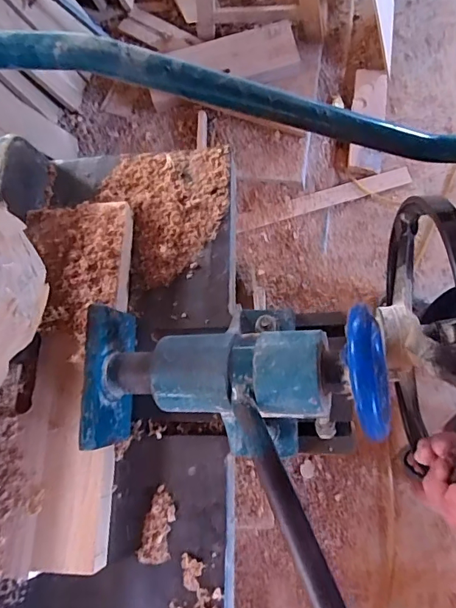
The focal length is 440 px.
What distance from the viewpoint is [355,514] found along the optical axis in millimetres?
1202

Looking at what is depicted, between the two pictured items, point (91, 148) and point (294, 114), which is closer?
point (294, 114)

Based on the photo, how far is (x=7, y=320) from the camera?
0.264m

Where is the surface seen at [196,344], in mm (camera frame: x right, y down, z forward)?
(-25, 32, 359)

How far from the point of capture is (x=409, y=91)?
149.6 cm

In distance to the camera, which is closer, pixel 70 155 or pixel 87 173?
pixel 87 173

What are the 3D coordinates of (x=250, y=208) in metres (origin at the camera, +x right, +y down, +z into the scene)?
(0.074, -0.313, 1.442)

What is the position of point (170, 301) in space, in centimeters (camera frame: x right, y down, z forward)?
(-6.0, -0.3, 46.8)

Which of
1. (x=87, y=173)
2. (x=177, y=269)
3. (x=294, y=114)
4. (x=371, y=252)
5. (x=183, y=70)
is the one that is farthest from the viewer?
(x=371, y=252)

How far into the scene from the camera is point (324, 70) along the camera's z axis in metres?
1.517

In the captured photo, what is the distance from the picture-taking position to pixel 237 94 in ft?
1.146

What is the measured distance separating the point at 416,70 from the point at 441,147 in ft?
4.582

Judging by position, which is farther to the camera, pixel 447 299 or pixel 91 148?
pixel 91 148

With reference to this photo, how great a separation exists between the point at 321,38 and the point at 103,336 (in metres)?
1.588

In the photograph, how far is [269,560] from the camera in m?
1.193

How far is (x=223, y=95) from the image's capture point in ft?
1.147

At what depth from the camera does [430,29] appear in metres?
1.556

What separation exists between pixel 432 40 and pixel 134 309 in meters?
1.673

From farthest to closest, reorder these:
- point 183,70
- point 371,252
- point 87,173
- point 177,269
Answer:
point 371,252, point 87,173, point 177,269, point 183,70

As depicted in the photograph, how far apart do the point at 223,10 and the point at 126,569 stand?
1.651 meters

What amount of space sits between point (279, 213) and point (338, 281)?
0.964ft

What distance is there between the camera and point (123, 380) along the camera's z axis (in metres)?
0.383

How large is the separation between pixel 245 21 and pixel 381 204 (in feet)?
2.703
